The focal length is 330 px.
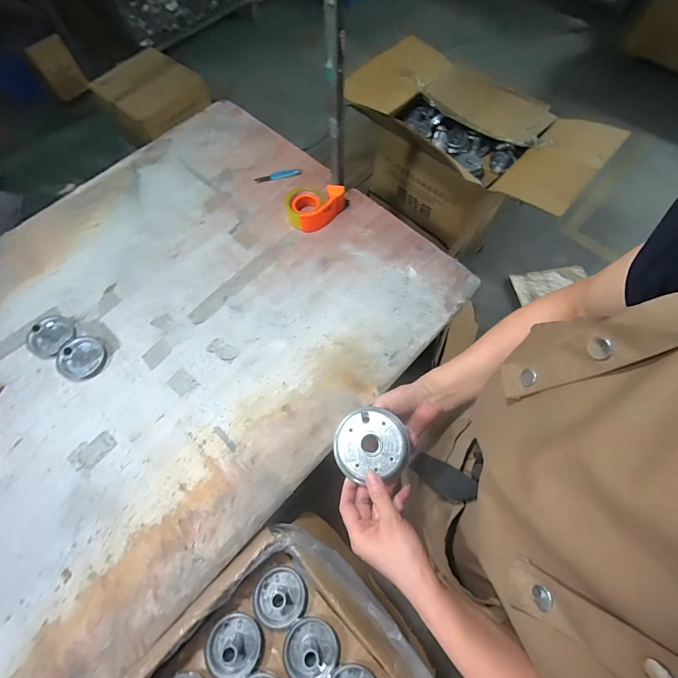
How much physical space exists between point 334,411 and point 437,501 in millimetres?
310

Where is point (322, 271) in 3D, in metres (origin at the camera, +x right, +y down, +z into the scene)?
(-0.042, -0.169, 0.843)

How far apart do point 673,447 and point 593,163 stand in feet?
3.90

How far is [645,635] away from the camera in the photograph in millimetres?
166

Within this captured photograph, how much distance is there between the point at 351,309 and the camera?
2.619 feet

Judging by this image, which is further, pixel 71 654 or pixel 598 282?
pixel 71 654

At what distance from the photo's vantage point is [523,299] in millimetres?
1705

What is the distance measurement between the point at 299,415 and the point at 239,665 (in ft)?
1.42

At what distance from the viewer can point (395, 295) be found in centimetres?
81.4

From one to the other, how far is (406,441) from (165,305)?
68.9cm

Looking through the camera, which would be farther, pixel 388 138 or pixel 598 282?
pixel 388 138

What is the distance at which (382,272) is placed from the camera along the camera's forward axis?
0.84m

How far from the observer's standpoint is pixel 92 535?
62.7 cm

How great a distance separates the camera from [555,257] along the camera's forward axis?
6.078 ft

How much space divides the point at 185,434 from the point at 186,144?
2.992ft

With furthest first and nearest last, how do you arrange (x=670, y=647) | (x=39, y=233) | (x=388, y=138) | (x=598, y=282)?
(x=388, y=138)
(x=39, y=233)
(x=598, y=282)
(x=670, y=647)

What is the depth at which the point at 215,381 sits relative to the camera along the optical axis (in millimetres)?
735

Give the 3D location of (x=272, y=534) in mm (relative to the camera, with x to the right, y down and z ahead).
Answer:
(-122, 363, 619)

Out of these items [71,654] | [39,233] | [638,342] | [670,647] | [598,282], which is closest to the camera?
[670,647]

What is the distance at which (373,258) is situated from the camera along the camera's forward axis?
0.86m

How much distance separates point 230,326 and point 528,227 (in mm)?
1783

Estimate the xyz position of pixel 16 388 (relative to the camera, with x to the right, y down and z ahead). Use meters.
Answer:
(-0.714, 0.111, 0.741)

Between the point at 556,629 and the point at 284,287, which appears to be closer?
the point at 556,629
